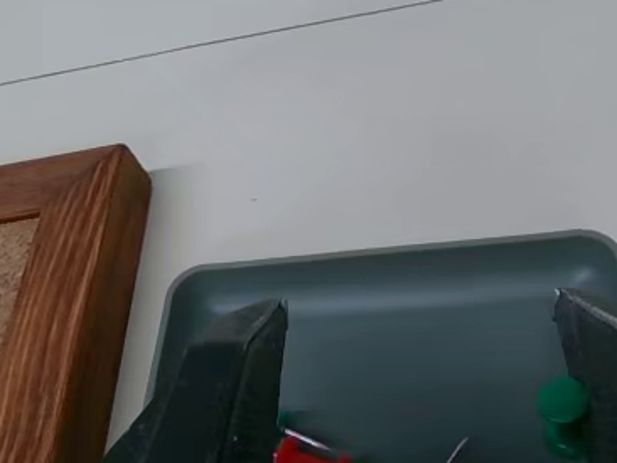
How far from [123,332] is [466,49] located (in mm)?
120

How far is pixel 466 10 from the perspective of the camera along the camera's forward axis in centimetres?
19.9

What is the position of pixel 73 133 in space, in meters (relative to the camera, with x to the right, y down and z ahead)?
(-0.070, -0.029, 0.206)

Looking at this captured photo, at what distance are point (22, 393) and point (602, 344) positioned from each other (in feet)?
0.357

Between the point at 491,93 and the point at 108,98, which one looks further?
the point at 108,98

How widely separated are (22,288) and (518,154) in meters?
0.120

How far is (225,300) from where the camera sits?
146mm

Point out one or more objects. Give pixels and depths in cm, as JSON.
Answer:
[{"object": "dark-grey tray", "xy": [400, 255], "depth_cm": 13.7}]

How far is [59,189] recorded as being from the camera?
0.550 ft

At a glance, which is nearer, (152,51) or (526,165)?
(526,165)

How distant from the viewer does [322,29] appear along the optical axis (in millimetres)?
210

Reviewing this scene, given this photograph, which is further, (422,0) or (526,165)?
(422,0)

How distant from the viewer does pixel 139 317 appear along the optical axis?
15.6cm

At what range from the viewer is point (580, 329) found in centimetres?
9.4

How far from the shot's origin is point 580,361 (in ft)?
0.318

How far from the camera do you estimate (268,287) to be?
0.471 feet

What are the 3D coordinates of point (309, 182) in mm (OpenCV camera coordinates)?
(0, -12, 172)

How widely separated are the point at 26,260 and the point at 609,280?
0.129 m
